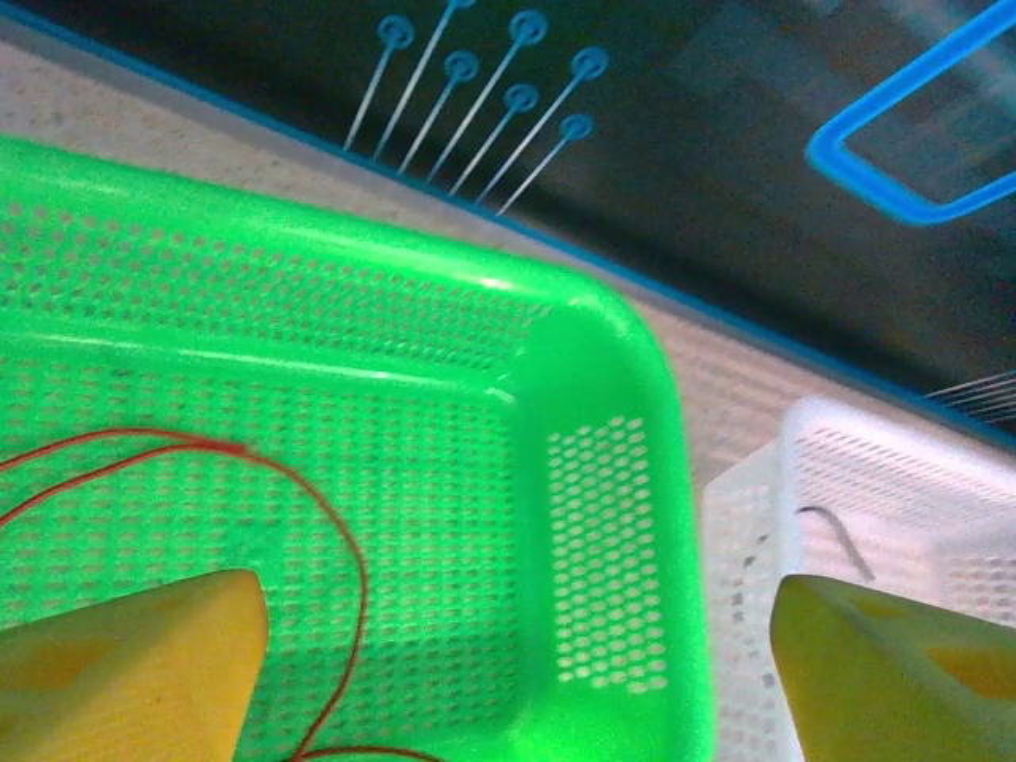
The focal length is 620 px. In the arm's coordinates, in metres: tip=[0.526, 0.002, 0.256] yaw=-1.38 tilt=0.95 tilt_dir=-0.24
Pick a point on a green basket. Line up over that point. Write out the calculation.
Green basket: pixel (478, 404)
Where the gripper would land: (264, 607)
Offset right in the image ≈ 0.105 m
Offset up in the image ≈ 0.114 m
Image right, in the arm's axes = (cos(yaw), sin(yaw)) = (cos(-1.38), sin(-1.38)) = (0.190, -0.982)
Image up, in the arm's axes = (-sin(yaw), cos(yaw)) = (0.982, 0.190)
Move = offset right * image right + offset up * image up = 0.105 * (0.190, -0.982) + 0.114 * (0.982, 0.190) = (0.132, -0.081) m
Goal = tip + move = (0.526, 0.002) + (0.132, -0.081) = (0.658, -0.079) m
Distance to move = sqrt(0.132^2 + (-0.081)^2) = 0.155 m
Lined up before moving (within 0.02 m)? 0.155 >= 0.02, so no
